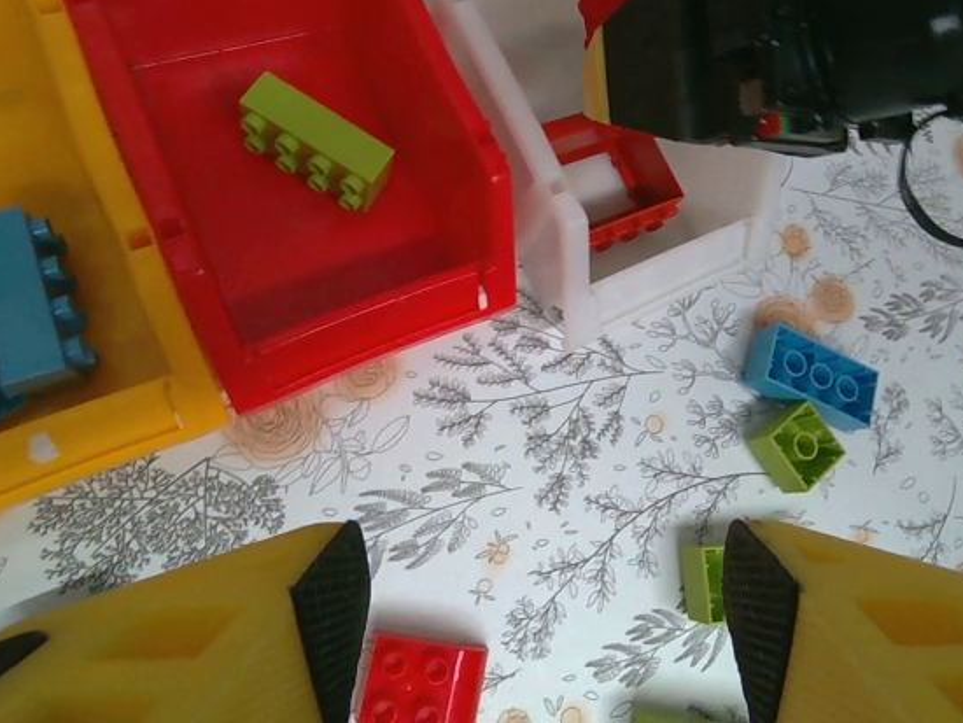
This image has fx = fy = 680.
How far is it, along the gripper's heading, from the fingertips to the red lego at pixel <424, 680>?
Roughly 3.8 inches.

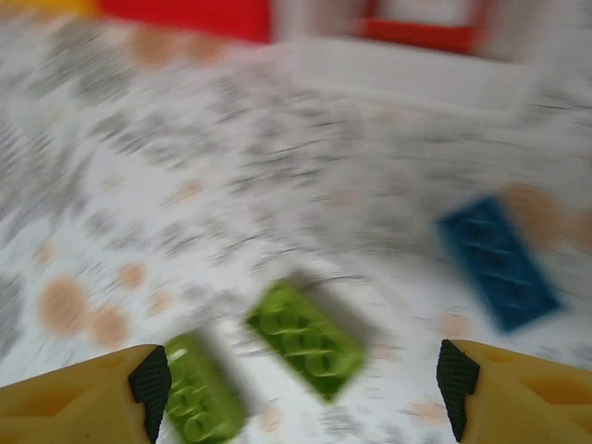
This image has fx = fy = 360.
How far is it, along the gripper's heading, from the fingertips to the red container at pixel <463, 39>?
Roughly 5.2 inches.

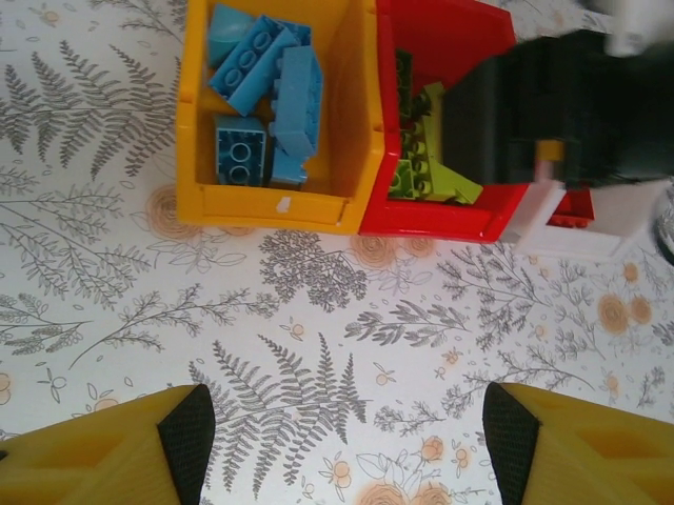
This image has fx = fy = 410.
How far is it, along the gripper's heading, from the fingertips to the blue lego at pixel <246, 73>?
Roughly 9.5 inches.

